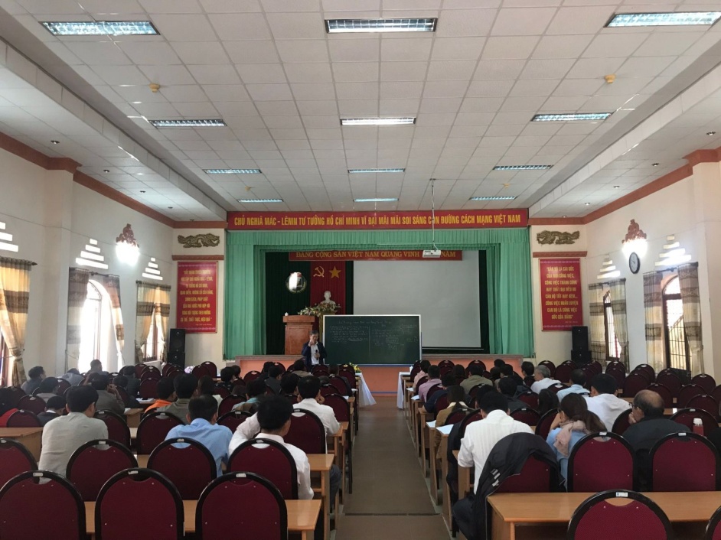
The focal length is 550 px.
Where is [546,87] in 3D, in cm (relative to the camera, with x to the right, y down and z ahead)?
(213, -209, 634)

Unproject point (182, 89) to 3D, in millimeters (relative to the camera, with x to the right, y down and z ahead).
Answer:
(-2028, -2054, 6324)

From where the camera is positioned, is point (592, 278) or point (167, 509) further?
point (592, 278)

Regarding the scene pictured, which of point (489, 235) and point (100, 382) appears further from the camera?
point (489, 235)

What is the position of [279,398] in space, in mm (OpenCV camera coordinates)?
(-470, 750, 3227)

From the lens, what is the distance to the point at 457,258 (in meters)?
15.8

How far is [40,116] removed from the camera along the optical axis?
6.62 m

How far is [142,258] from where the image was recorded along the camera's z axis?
1176cm

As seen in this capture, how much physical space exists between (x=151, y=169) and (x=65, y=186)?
1.31 metres

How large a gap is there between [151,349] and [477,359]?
722 centimetres

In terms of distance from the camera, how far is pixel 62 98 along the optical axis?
20.9 ft

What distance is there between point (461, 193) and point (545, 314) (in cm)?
382

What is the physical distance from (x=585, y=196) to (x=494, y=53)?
636cm

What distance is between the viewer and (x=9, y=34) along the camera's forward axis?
17.3 ft

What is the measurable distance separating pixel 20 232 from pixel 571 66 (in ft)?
24.2

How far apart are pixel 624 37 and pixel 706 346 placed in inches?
206

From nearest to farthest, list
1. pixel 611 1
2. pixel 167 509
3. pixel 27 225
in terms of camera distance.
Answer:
1. pixel 167 509
2. pixel 611 1
3. pixel 27 225

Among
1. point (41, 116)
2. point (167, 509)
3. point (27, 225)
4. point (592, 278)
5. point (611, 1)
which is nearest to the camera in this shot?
point (167, 509)

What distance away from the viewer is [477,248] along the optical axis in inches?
542

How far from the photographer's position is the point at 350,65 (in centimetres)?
574

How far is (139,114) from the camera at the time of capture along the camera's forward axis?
7.10 meters

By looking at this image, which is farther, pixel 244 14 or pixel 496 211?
pixel 496 211

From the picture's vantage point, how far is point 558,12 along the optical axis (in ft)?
15.6
